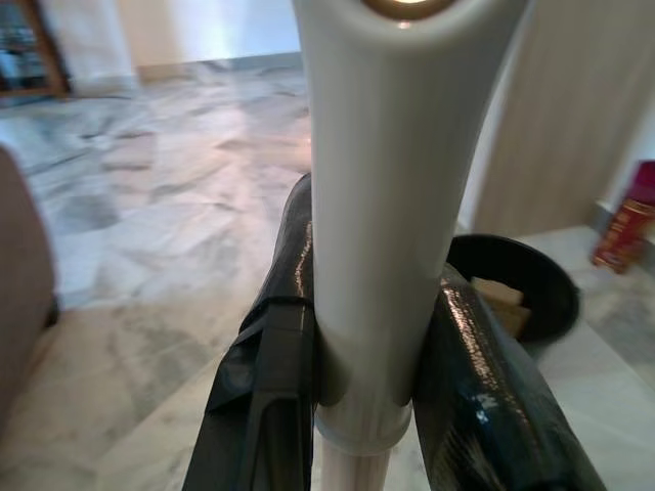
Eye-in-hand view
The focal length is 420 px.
Figure out the depth difference between the spot at (551,41) and the closer spot at (342,394)
I need it in centimetres. No need to be exact. Format: JSON
=> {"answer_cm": 79}
How far into the scene is the spot at (99,459), counting from the camera (centimetres)? No need to be exact. Format: JSON
=> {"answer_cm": 81}
For this image, determine the depth of the spot at (404,419). I need it in centimetres. No need to be exact. Format: JSON
=> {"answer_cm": 9}
Distance of the spot at (179,246) from the lens (centimetres)? No need to be exact. Format: JSON
=> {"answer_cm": 123}
